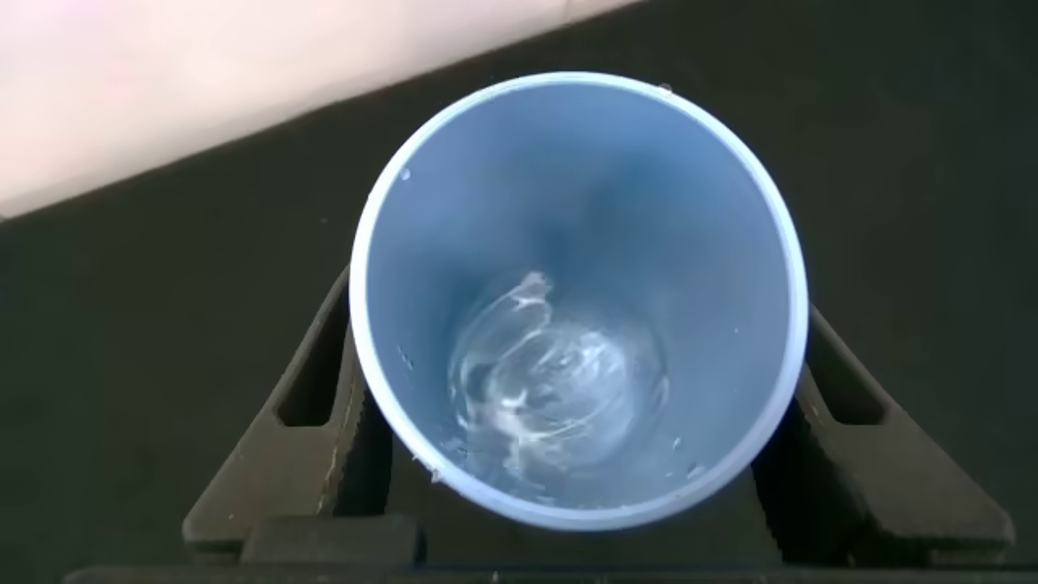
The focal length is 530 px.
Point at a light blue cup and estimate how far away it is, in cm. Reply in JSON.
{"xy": [574, 179], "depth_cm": 10.7}
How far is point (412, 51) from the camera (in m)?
0.323
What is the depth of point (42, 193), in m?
0.290
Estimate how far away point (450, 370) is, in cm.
12.4
